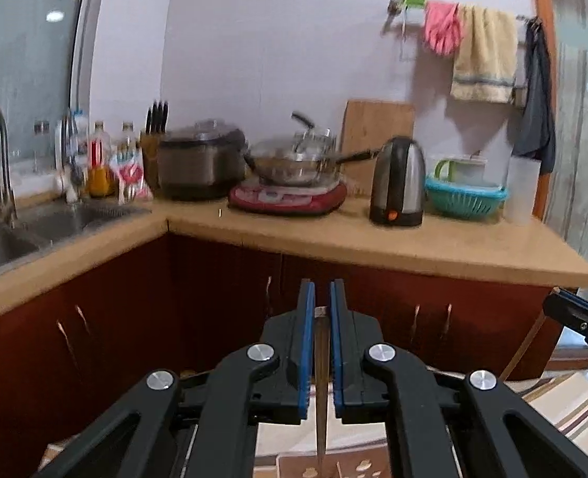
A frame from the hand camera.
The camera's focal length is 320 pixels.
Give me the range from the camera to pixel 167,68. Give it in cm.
Looks like 137.2 centimeters.

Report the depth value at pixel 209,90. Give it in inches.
Looks like 52.0 inches.

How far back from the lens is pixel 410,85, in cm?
102.7 centimeters or so.

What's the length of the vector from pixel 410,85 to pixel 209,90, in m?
Looks like 0.876 meters.

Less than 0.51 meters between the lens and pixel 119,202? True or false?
False.

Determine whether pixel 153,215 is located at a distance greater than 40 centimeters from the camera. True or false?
True.

